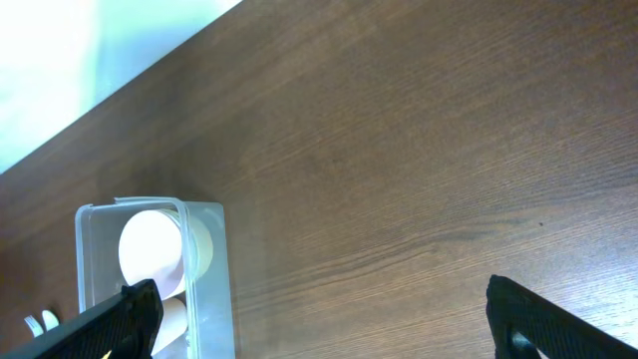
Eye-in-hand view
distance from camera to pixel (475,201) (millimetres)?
361
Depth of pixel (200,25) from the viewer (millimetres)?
488
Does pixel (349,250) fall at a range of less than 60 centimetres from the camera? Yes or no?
yes
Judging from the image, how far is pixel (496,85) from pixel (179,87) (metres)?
0.443
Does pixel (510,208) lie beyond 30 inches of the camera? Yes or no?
no
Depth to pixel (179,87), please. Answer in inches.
19.9
